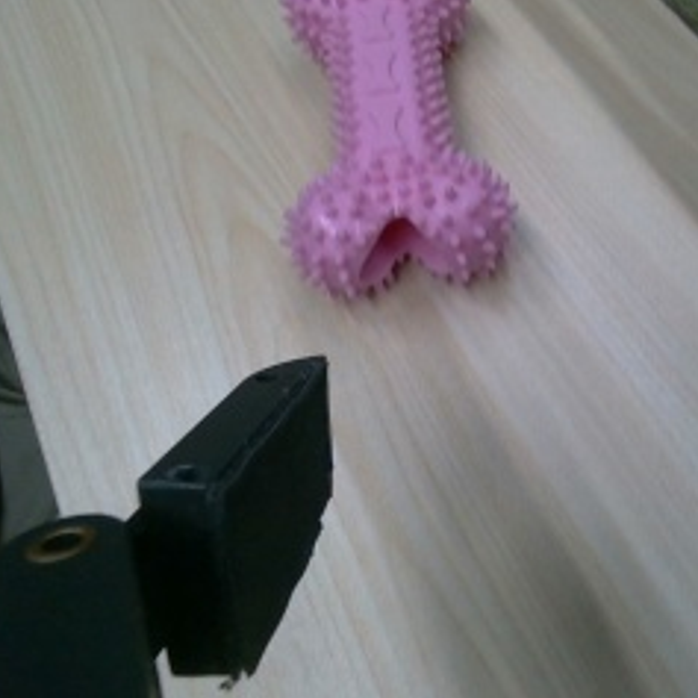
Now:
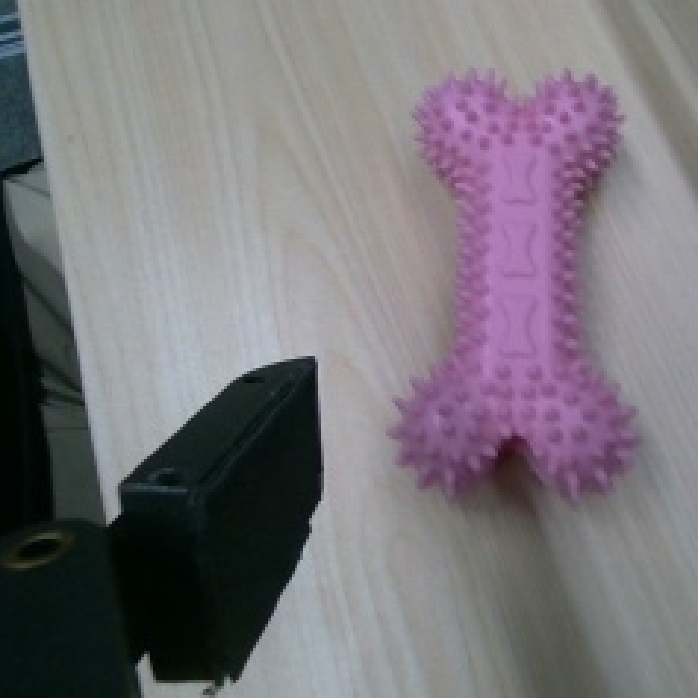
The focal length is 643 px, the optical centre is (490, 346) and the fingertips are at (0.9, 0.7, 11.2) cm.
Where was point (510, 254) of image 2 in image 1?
[374, 77]
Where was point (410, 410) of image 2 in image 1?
[298, 212]
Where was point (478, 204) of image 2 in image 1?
[342, 48]
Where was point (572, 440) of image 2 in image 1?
[445, 201]
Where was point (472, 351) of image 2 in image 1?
[349, 157]
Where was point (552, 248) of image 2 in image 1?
[411, 68]
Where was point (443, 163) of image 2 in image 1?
[310, 32]
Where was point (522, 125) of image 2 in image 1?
out of view
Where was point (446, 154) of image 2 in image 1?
[310, 22]
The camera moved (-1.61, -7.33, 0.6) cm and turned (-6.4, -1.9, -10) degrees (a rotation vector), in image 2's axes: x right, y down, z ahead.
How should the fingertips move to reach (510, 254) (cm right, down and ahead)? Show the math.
Same point in image 1: (374, 77)
Lens distortion: small
Corrected for the turn = (374, 77) rotated by (6.4, 1.9, 10) degrees = (447, -26)
Parallax in y = -26 - 254 = -280 px
Pixels from centre = -26 - 346 = -372 px
Depth = (focal length × move down - pixels from centre × move ahead) / parallax = (643 × (-7.33) - (-372) × 0.6) / (-280) = (-4713.19 - (-223.2)) / (-280) = -4489.99 / (-280) = 16.0 cm
Right of the camera = (x - centre x) × depth / focal length = (510 - 490) × 16.0 / 643 = 0.5 cm
Down from the camera = (y - centre y) × depth / focal length = (254 - 346) × 16.0 / 643 = -2.3 cm
Offset = (right, down, depth) - fingertips = (0.5, -2.3, 16.0) - (0.9, 0.7, 11.2) = (-0.4, -3.0, 4.8) cm
Between the fingers? no
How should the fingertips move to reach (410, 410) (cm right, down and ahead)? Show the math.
Same point in image 1: (298, 212)
Lens distortion: small
Corrected for the turn = (298, 212) rotated by (6.4, 1.9, 10) degrees = (348, 106)
Parallax in y = 106 - 410 = -304 px
Pixels from centre = 106 - 346 = -240 px
Depth = (focal length × move down - pixels from centre × move ahead) / parallax = (643 × (-7.33) - (-240) × 0.6) / (-304) = (-4713.19 - (-144)) / (-304) = -4569.19 / (-304) = 15.0 cm
Right of the camera = (x - centre x) × depth / focal length = (410 - 490) × 15.0 / 643 = -1.9 cm
Down from the camera = (y - centre y) × depth / focal length = (410 - 346) × 15.0 / 643 = 1.5 cm
Offset = (right, down, depth) - fingertips = (-1.9, 1.5, 15.0) - (0.9, 0.7, 11.2) = (-2.8, 0.8, 3.8) cm
Between the fingers? no
